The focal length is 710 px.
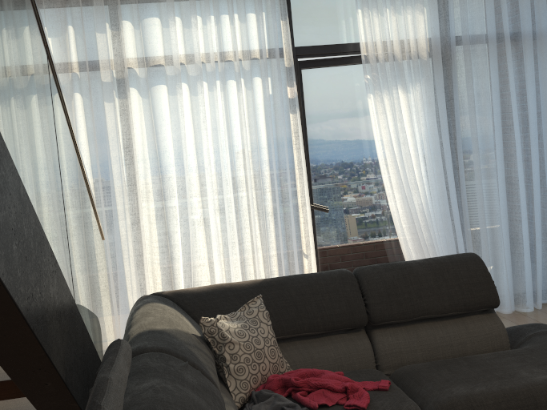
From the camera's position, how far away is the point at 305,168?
4.82 metres

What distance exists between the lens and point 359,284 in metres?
3.36

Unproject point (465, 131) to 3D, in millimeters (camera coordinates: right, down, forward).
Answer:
(1382, -527, 5046)

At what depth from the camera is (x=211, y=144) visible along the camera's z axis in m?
4.84

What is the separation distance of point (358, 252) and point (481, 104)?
1.42 metres

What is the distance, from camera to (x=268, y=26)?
473cm

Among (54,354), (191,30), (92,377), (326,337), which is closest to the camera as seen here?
(54,354)

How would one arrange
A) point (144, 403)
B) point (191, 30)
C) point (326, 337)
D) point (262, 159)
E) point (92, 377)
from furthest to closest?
1. point (262, 159)
2. point (191, 30)
3. point (326, 337)
4. point (92, 377)
5. point (144, 403)

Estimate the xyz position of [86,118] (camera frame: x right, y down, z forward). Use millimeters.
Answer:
(-1195, -558, 4591)

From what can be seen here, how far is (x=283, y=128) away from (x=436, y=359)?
208 centimetres

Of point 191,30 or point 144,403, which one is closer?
point 144,403

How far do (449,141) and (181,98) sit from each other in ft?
6.16

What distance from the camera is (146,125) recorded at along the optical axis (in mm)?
4644

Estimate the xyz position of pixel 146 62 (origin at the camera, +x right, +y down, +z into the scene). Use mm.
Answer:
(-838, -944, 4721)

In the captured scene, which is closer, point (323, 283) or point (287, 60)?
point (323, 283)

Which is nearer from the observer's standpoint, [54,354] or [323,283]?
[54,354]

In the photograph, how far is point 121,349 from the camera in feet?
5.21

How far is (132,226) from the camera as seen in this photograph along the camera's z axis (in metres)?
4.70

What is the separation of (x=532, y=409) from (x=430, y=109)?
2694mm

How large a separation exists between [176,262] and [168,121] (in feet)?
3.13

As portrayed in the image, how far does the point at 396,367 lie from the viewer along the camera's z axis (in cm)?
318

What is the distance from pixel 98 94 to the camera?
4.69 m

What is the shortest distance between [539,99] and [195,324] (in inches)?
131
